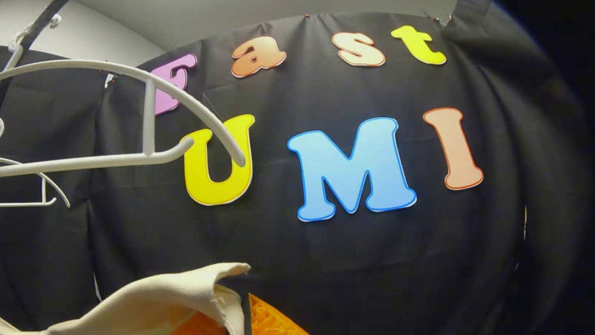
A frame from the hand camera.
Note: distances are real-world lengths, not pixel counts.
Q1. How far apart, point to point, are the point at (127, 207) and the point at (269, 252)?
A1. 23.4 inches.

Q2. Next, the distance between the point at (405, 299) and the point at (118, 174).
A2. 45.6 inches.

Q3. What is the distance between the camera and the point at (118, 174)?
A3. 29.2 inches.

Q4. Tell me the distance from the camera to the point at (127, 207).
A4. 27.7 inches.

